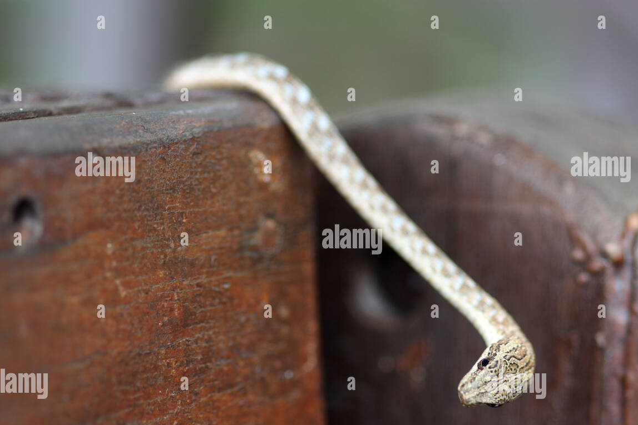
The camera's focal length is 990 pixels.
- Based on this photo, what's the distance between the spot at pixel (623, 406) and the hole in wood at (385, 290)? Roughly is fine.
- About 55 mm.
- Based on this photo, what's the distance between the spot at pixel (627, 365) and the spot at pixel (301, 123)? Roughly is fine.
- About 73 mm.
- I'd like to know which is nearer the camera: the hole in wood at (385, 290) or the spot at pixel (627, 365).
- The spot at pixel (627, 365).
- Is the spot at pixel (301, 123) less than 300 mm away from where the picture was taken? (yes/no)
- Yes.
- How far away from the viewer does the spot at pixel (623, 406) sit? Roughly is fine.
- About 179 mm.
